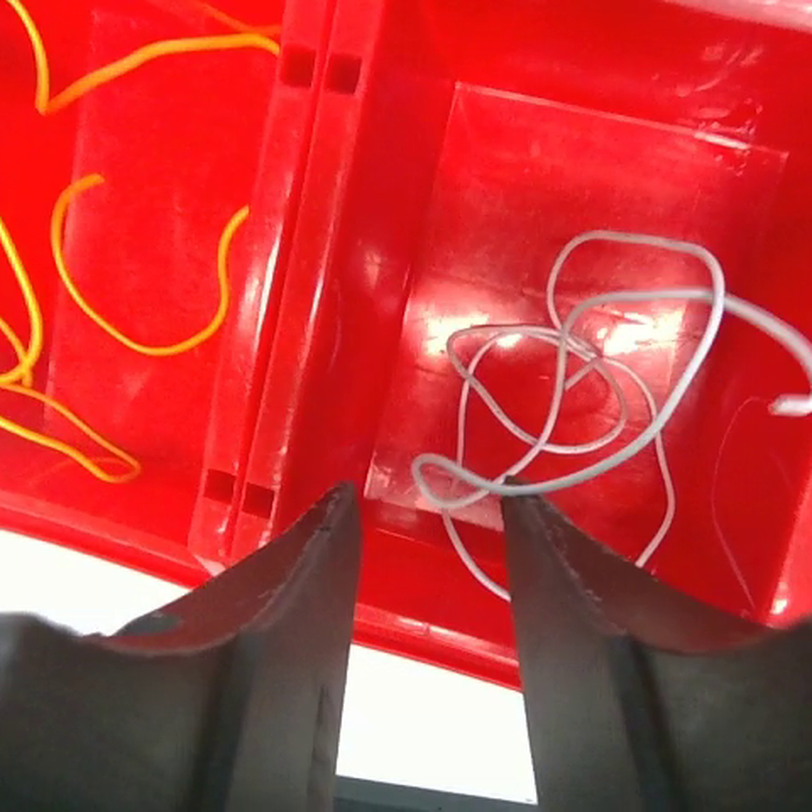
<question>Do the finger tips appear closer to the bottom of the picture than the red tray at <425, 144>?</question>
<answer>yes</answer>
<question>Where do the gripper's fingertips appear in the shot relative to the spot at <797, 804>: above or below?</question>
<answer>above</answer>
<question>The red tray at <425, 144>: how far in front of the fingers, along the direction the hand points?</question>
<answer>0.087 m</answer>
